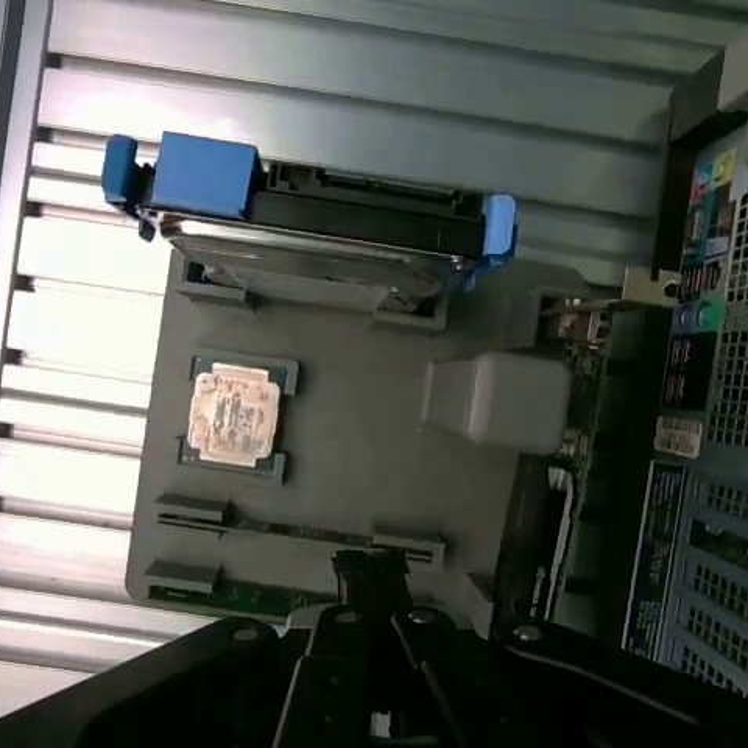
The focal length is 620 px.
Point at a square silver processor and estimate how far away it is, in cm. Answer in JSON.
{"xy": [236, 398], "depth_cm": 30.6}
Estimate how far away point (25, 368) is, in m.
0.326
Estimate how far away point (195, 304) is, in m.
0.320
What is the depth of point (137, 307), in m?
0.325
